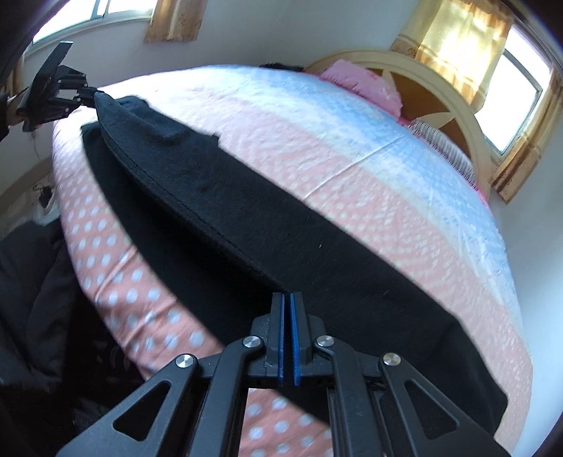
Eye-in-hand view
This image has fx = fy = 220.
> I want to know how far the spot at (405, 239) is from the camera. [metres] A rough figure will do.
0.28
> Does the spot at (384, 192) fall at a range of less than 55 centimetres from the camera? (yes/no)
yes
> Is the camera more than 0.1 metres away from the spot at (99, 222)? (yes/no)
yes
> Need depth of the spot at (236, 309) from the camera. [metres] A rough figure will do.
0.16
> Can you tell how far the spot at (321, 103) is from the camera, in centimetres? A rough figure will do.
64
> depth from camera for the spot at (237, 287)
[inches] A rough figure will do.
7
